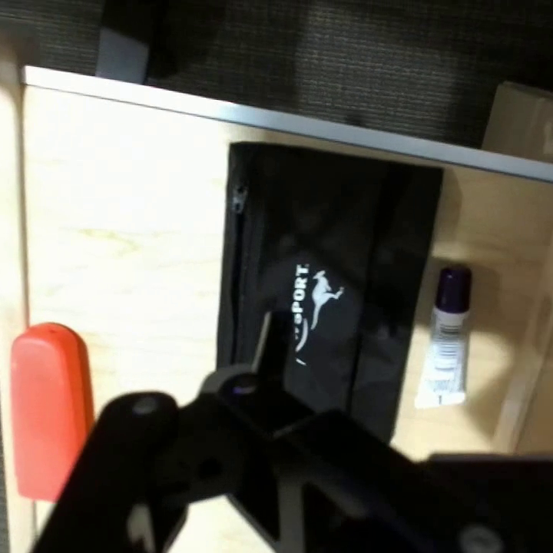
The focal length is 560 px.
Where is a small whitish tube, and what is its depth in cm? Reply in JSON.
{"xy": [445, 345], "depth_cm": 29.2}
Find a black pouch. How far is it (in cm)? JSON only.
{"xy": [325, 246], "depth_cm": 27.6}
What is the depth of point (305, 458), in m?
0.089
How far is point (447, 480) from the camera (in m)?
0.081
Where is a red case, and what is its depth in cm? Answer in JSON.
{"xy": [48, 415], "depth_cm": 32.7}
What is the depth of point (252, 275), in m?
0.276
